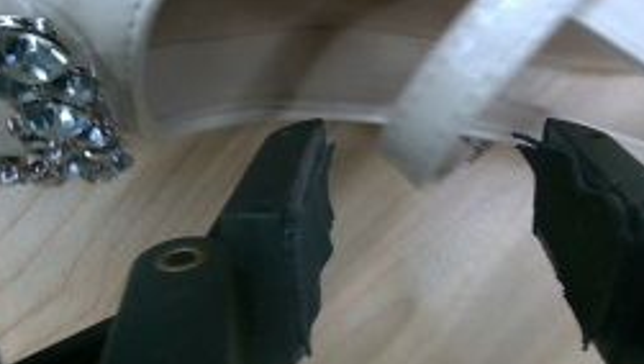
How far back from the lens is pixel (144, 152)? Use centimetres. 14.9 centimetres
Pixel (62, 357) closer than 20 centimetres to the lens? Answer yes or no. Yes
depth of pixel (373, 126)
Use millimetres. 146 millimetres
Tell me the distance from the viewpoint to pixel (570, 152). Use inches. 3.7 inches
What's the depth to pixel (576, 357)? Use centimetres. 15.2 centimetres
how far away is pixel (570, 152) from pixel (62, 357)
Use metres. 0.083 metres
